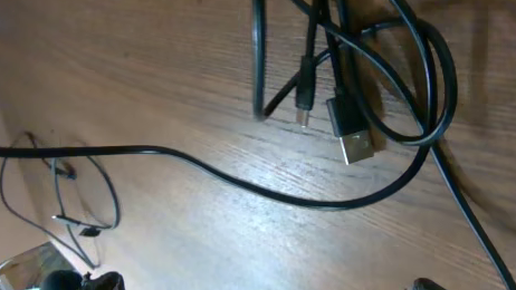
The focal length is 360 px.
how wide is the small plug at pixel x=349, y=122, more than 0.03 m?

nope

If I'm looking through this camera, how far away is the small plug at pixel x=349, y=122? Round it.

6 in

